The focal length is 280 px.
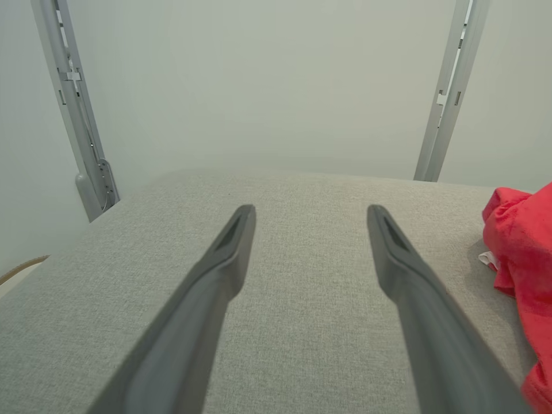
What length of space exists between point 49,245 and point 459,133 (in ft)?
3.593

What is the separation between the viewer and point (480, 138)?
0.724 meters

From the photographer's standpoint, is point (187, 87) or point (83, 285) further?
point (187, 87)

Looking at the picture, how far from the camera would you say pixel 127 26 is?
0.719 meters

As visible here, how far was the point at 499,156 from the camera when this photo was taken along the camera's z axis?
2.420 ft

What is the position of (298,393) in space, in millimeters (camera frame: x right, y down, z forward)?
(16, 136, 205)

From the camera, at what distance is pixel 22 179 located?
2.046 ft

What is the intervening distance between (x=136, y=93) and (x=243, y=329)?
789mm

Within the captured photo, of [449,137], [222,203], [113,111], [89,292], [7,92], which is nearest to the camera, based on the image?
[89,292]

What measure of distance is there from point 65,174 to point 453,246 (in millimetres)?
866

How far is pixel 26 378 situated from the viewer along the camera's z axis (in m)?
0.219

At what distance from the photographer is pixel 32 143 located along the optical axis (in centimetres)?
63.9

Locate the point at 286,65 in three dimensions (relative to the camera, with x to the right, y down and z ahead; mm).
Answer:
(28, -364, 713)

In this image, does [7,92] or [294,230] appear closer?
[294,230]

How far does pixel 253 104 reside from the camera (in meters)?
0.773

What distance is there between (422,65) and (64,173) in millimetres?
945

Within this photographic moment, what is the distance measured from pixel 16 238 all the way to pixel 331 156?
771 mm

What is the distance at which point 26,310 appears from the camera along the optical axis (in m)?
0.274

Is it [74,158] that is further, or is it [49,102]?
[74,158]

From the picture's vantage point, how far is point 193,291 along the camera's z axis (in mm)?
71

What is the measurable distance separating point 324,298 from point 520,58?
800 millimetres

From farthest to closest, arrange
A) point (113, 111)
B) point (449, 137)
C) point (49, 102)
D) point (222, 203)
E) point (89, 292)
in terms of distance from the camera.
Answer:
point (113, 111) → point (449, 137) → point (49, 102) → point (222, 203) → point (89, 292)

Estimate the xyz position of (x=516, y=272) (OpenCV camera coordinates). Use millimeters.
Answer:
(211, 59, 229)
